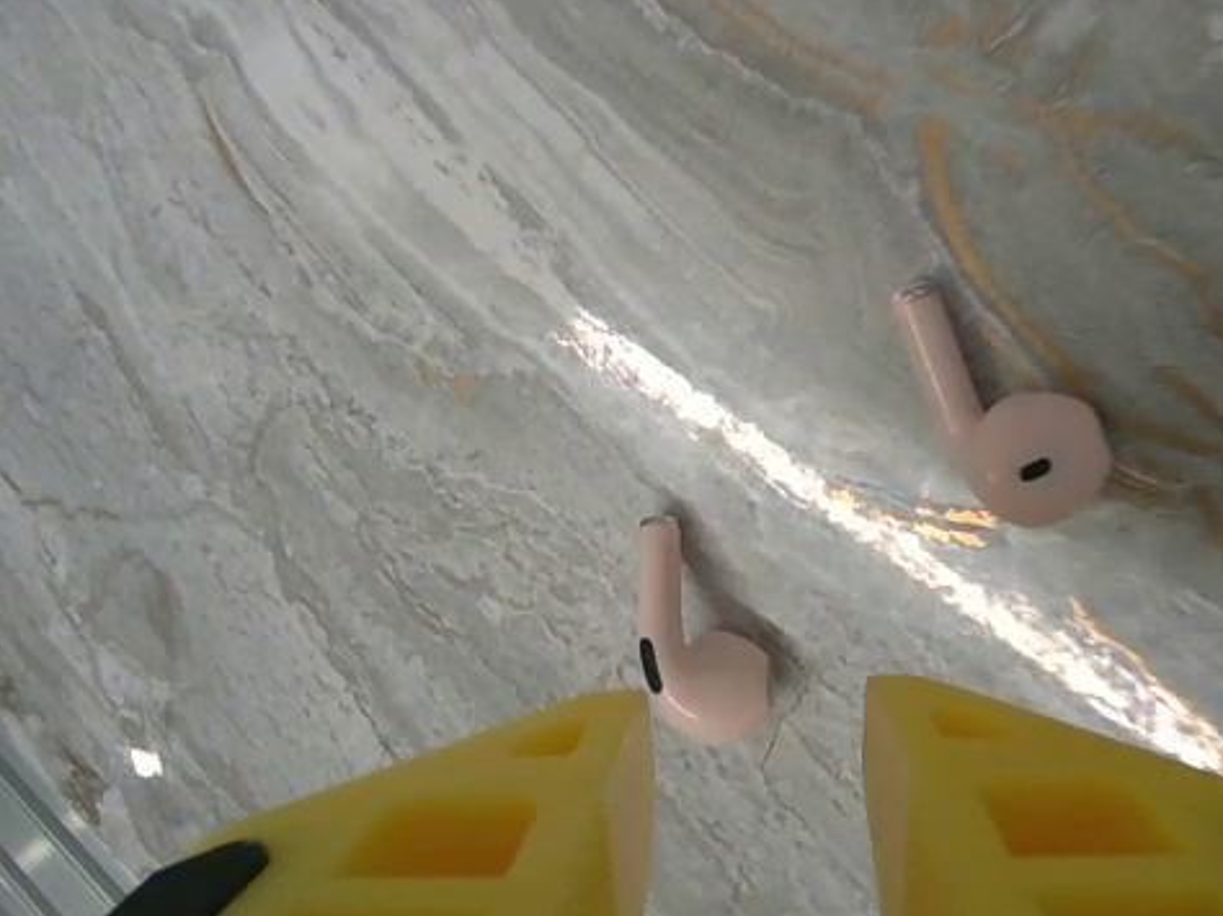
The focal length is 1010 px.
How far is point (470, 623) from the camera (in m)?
0.173
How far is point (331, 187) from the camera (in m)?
0.170
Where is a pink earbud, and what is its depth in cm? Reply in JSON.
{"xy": [710, 682], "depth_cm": 14.1}
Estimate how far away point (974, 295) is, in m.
0.124
